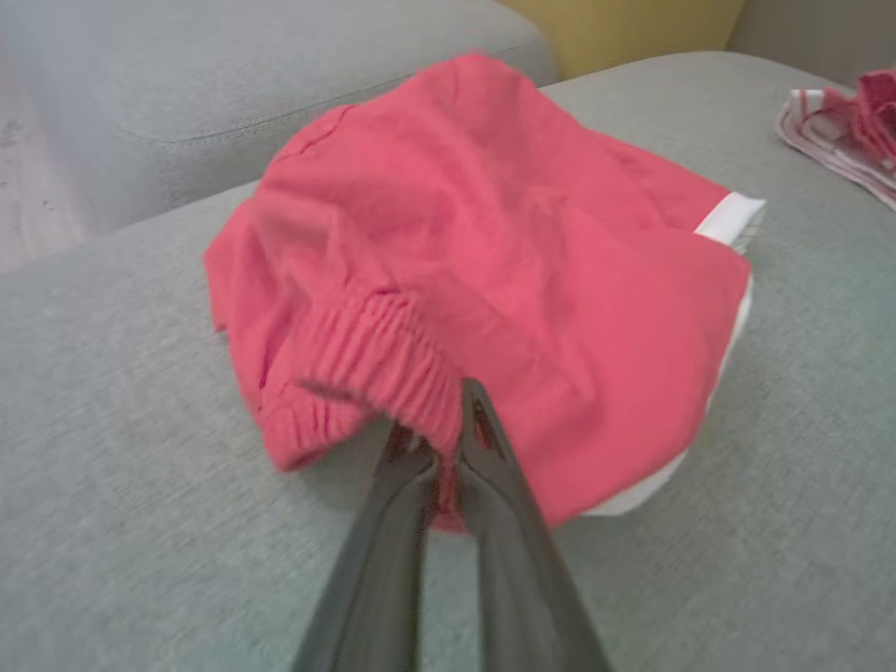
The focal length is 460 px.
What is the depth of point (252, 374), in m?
0.143
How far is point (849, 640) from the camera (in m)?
0.129
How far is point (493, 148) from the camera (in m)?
0.197
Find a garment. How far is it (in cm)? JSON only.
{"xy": [459, 241], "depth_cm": 15.4}
